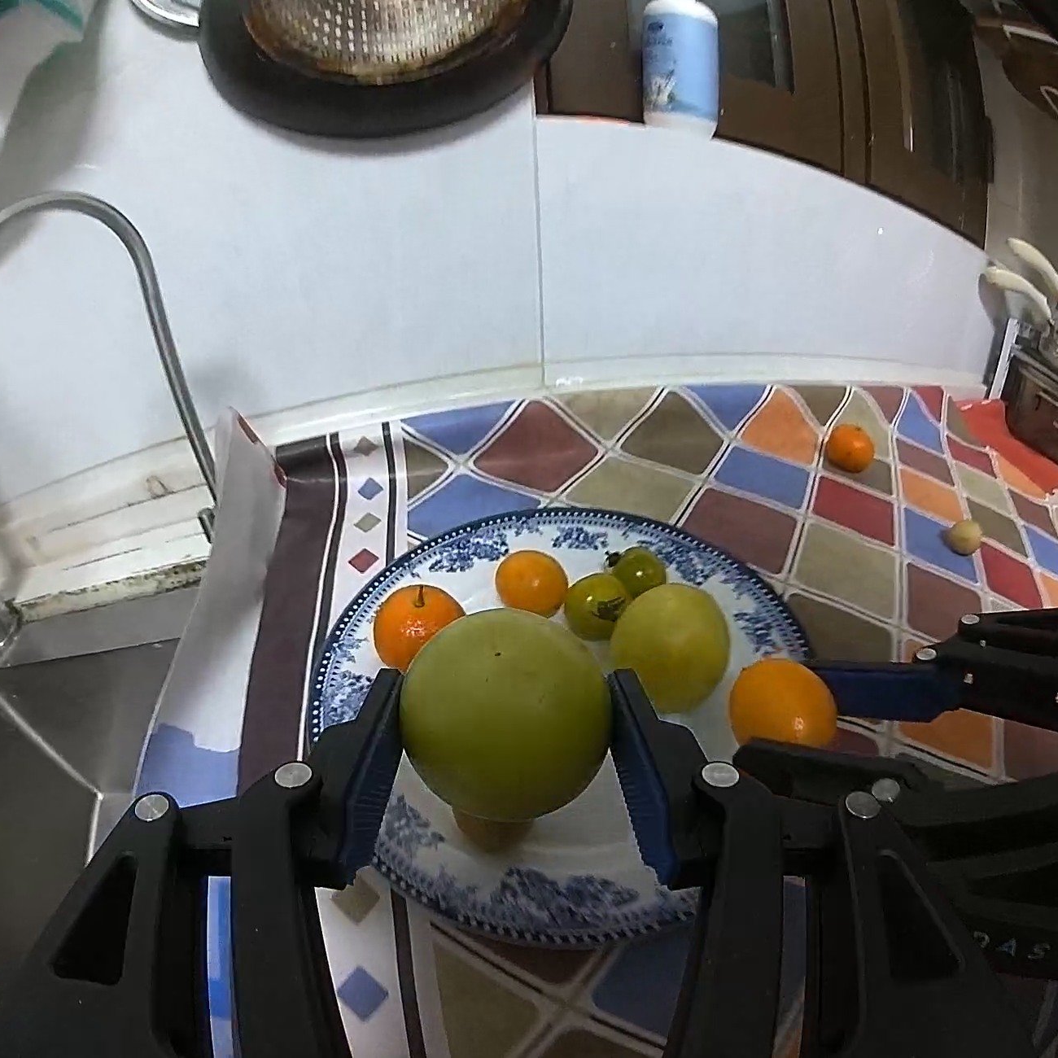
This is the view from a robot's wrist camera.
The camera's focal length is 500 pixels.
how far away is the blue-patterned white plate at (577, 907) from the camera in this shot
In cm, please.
12.7 cm
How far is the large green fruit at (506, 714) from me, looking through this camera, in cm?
8.8 cm
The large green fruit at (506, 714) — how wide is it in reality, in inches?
1.7 in
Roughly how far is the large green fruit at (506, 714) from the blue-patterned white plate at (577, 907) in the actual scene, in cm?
9.3 cm
